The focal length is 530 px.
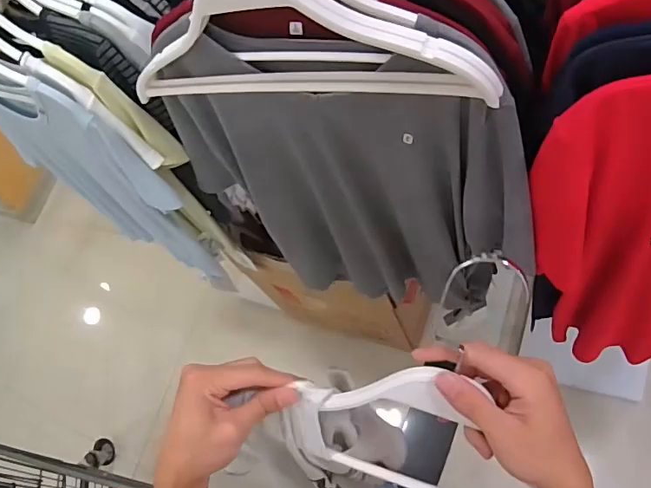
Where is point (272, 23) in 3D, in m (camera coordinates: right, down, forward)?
(-0.048, -0.217, 0.491)

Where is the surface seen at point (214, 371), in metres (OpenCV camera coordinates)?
(-0.084, 0.098, 0.395)

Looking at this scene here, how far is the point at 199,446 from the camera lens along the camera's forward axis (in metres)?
0.378

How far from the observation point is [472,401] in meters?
0.341

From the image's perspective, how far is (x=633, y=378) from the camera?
1.213 meters

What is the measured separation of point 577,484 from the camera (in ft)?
1.060

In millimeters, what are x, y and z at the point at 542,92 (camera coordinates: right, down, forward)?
(227, -158, 506)

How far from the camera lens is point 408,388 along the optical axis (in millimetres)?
368

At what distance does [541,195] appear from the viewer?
50.8 cm

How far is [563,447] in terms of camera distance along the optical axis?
1.082 ft

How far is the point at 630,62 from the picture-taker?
0.355 m

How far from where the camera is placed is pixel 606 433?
124.5 cm
